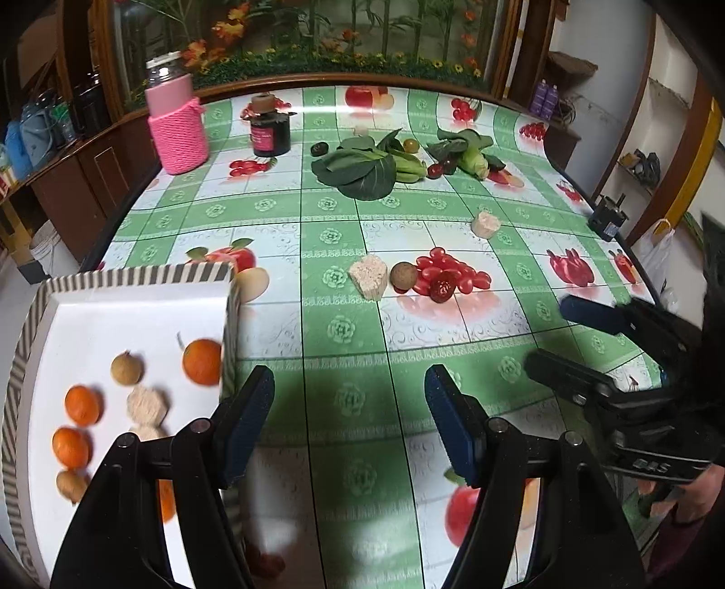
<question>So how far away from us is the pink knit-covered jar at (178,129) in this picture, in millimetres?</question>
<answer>~275 mm</answer>
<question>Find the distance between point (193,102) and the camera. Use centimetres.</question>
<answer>~26.5 cm</answer>
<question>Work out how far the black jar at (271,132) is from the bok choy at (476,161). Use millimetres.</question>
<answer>~293 mm</answer>
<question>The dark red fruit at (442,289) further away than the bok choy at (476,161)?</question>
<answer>no</answer>
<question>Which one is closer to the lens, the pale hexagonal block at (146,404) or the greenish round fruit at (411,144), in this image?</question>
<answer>the pale hexagonal block</answer>
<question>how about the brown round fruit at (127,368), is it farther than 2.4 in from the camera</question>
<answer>yes</answer>
